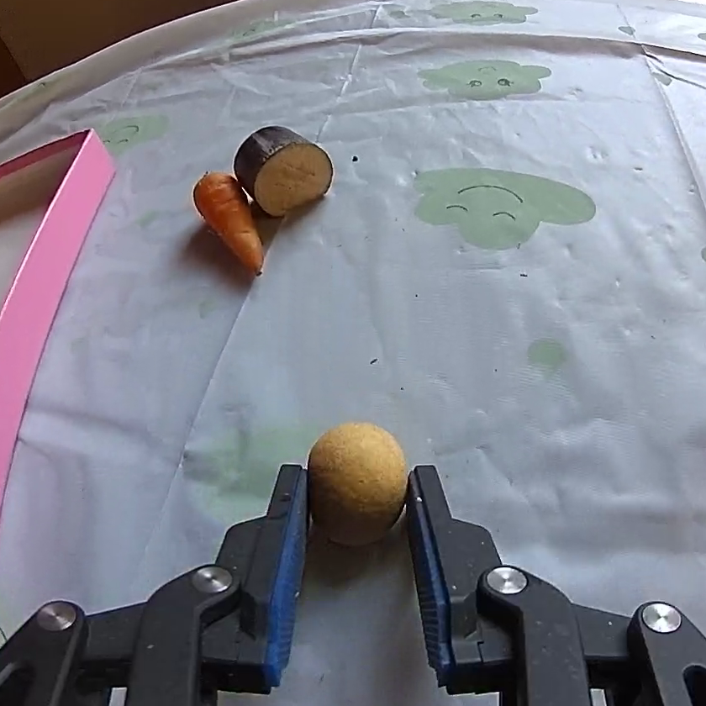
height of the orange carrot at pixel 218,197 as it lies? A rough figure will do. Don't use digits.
Two centimetres.

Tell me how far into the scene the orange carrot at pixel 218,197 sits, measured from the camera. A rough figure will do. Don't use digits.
Nineteen centimetres.

